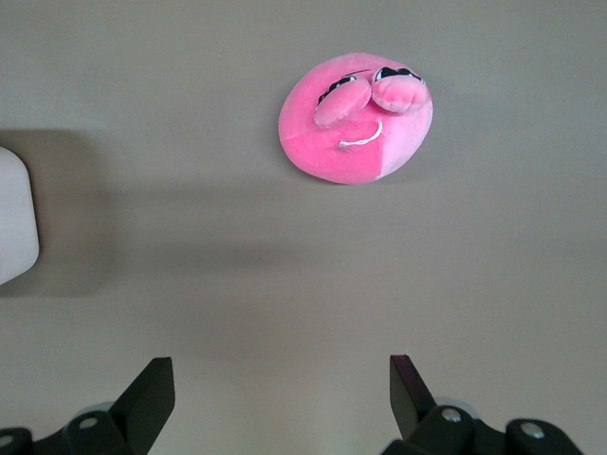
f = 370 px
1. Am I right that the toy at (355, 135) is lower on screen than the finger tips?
no
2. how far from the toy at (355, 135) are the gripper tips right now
287 millimetres
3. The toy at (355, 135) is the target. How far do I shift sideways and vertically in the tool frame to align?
right: 66 millimetres, then up: 133 millimetres
